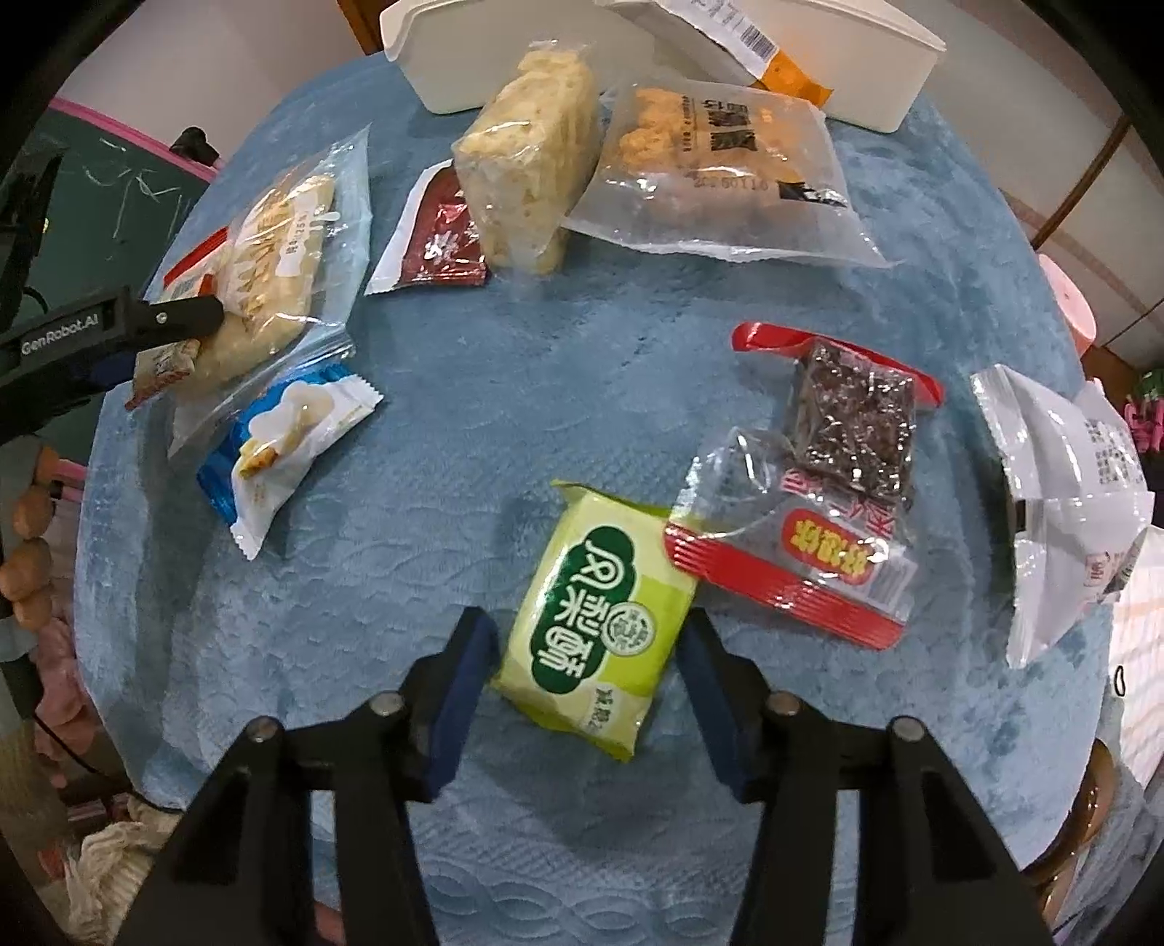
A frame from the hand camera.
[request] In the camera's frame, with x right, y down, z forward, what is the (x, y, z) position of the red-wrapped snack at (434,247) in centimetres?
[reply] -5.9, -10.0, 14.9
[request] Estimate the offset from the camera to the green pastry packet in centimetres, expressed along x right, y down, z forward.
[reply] 0.5, 2.7, 10.9
